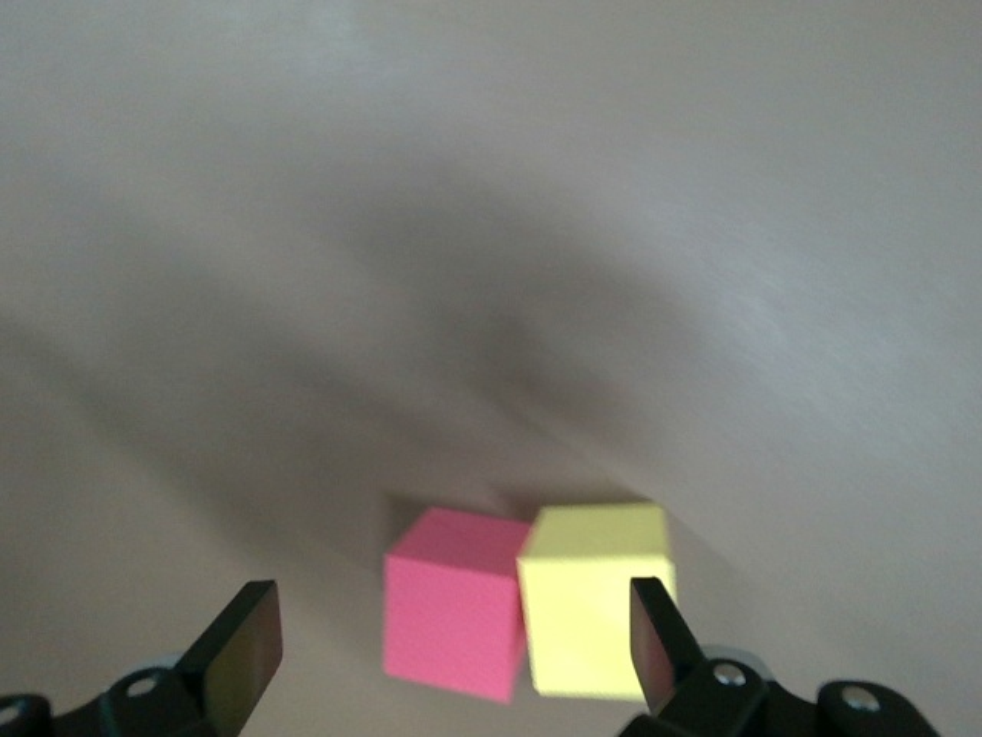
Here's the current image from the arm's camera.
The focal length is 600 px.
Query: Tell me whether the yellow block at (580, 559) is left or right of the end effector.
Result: Right!
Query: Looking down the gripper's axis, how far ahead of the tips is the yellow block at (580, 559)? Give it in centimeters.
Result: 7.7cm more.
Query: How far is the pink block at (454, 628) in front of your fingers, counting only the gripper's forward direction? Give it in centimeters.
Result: Approximately 9.2cm.
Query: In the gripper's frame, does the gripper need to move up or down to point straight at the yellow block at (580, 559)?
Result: Move down.
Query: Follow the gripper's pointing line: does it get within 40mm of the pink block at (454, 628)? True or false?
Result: false
